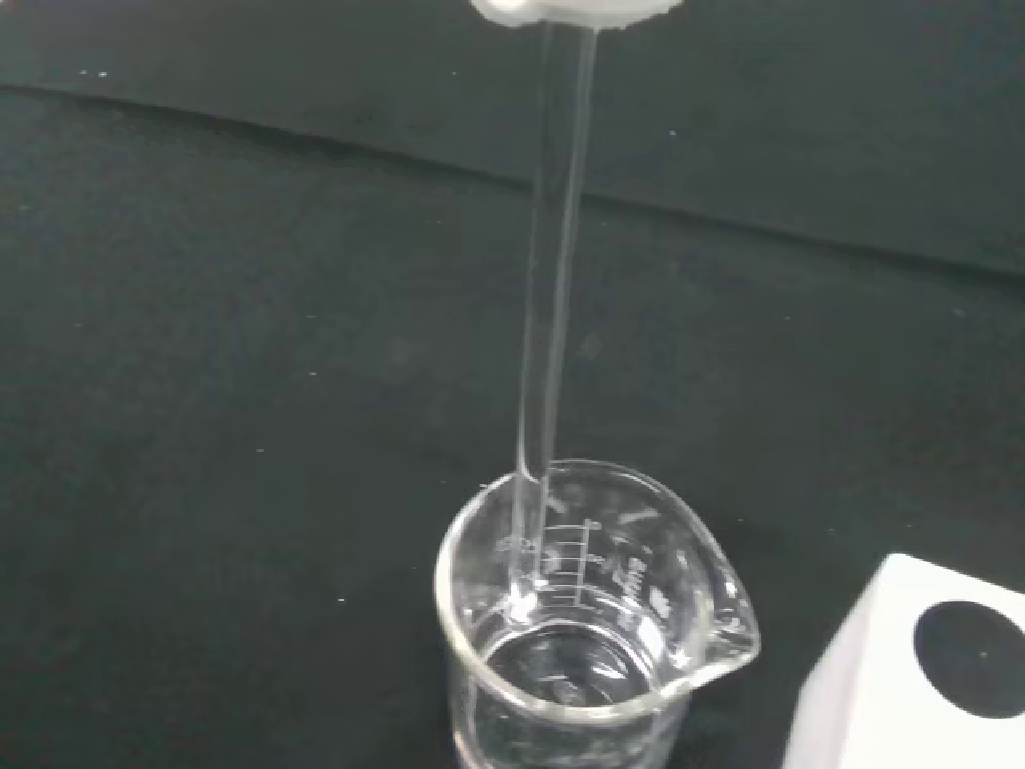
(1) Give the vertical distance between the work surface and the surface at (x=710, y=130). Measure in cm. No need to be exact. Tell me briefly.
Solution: Its height is 0 cm.
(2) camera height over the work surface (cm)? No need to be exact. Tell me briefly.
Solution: The camera is at 30 cm.
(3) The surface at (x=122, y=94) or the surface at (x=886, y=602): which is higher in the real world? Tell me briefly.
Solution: The surface at (x=886, y=602) is higher.
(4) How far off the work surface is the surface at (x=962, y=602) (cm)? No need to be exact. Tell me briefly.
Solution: Its height is 8 cm.
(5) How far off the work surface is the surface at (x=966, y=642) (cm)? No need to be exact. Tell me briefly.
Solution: It's 8 cm up.
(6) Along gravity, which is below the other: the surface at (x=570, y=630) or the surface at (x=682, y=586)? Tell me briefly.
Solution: The surface at (x=570, y=630) is lower.
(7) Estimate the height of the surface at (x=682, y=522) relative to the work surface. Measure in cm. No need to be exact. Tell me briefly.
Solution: It's 9 cm up.
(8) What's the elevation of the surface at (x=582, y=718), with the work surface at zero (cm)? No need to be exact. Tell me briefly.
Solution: Its height is 9 cm.
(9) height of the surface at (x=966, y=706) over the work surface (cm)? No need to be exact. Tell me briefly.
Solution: Its height is 8 cm.
